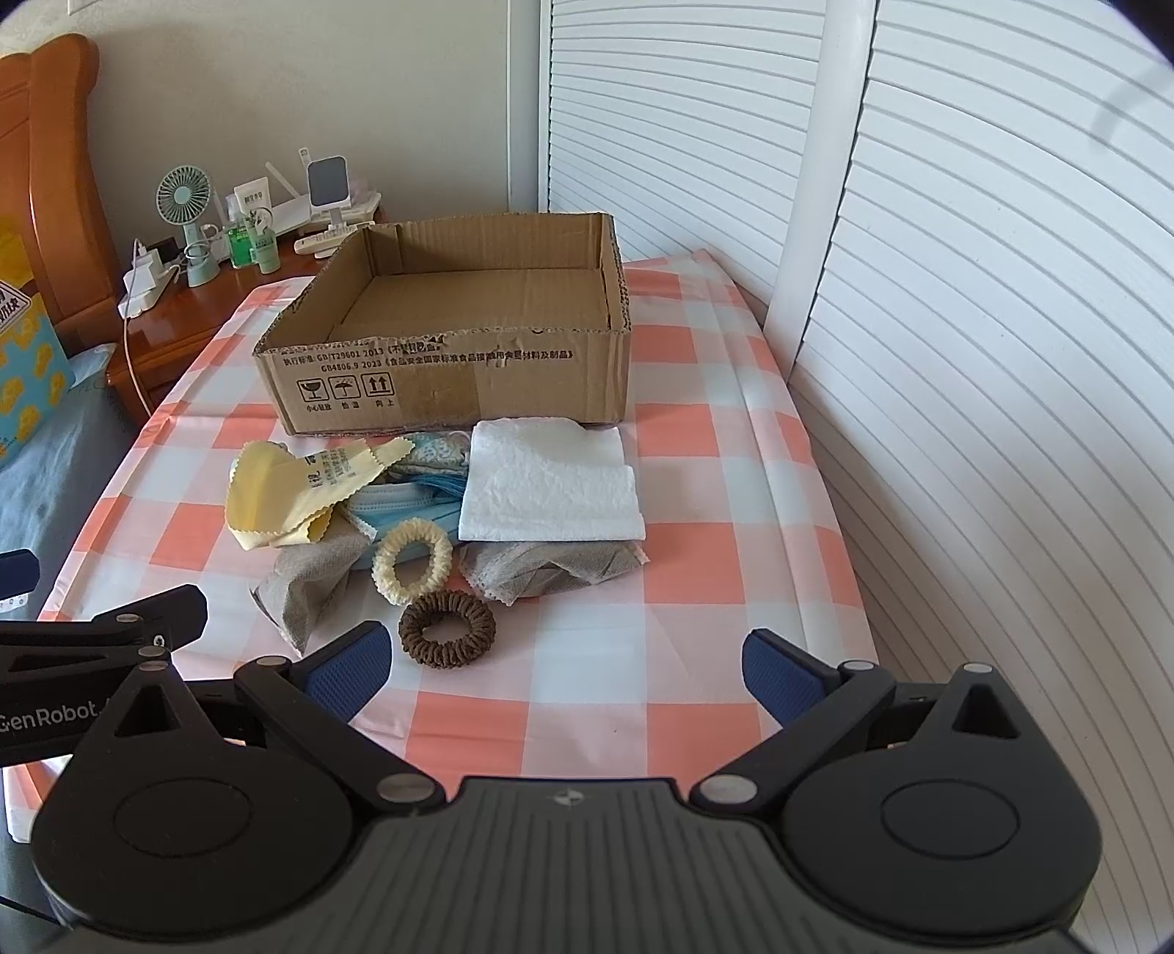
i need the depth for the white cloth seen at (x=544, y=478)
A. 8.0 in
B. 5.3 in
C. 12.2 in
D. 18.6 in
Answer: C
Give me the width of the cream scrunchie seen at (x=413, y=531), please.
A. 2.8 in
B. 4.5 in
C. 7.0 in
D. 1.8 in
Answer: D
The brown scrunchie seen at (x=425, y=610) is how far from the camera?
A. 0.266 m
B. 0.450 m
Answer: A
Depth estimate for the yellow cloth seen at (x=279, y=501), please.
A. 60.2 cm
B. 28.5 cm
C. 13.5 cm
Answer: B
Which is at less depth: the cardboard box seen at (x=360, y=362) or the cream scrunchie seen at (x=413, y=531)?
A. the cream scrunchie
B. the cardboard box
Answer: A
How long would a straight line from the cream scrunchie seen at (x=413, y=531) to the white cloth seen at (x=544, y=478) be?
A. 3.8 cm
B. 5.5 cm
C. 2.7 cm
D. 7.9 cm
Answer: D
